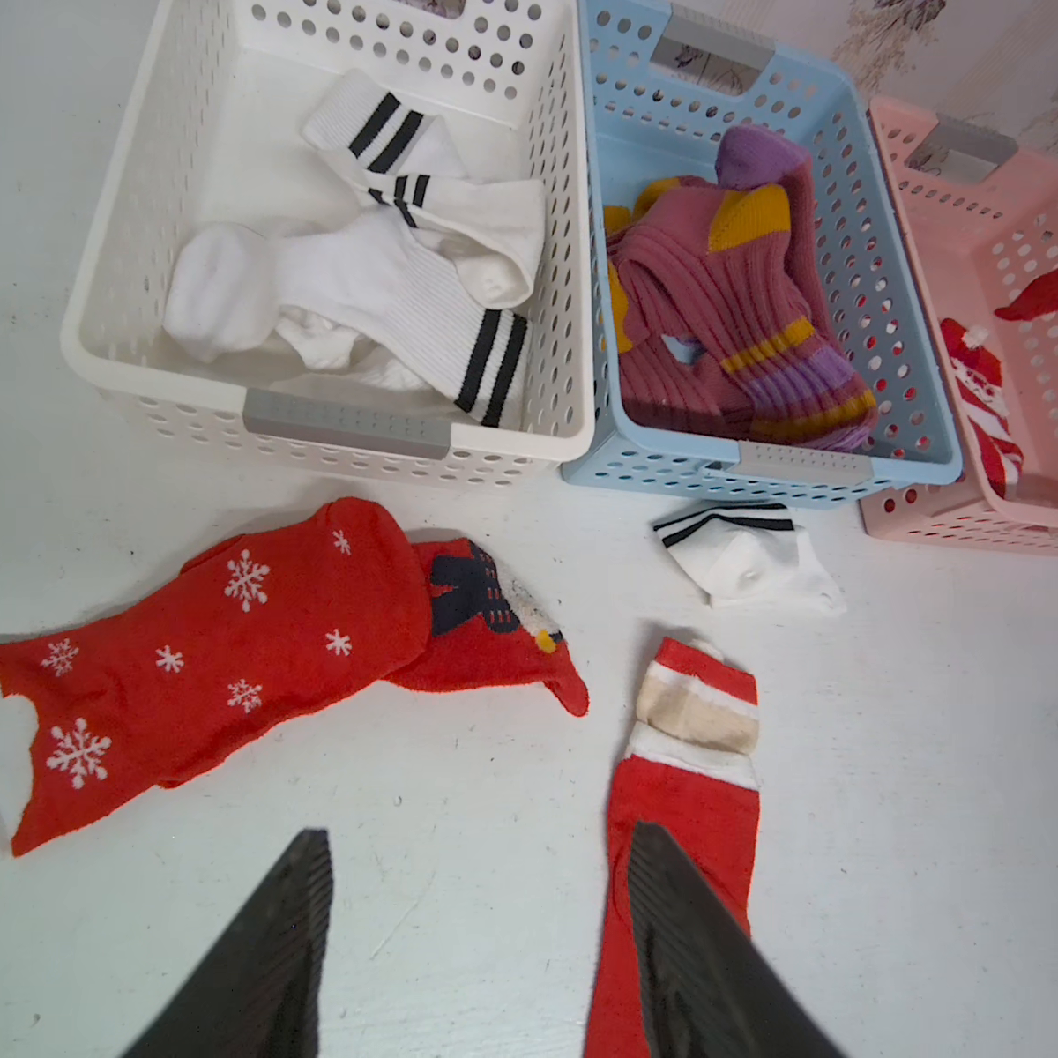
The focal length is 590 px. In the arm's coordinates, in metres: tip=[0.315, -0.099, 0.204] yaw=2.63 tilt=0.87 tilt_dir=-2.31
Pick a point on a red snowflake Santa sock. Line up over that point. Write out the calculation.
Red snowflake Santa sock: pixel (63, 721)
Going straight down, the gripper lands at: (372, 798)
Gap right in the image ~ -0.125 m
Gap up in the image ~ 0.028 m
Image right, in the arm's axes = (cos(yaw), sin(yaw)) = (cos(2.63), sin(2.63)) = (-0.872, 0.490)
Image up, in the arm's axes = (-sin(yaw), cos(yaw)) = (-0.490, -0.872)
Move = gap right * image right + gap up * image up = -0.125 * (-0.872, 0.490) + 0.028 * (-0.490, -0.872) = (0.095, -0.086) m
New position = tip + move = (0.315, -0.099) + (0.095, -0.086) = (0.410, -0.185) m
Length of the move = sqrt(0.095**2 + (-0.086)**2) = 0.128 m
Lined up already (within 0.02 m)? 0.128 >= 0.02, so no
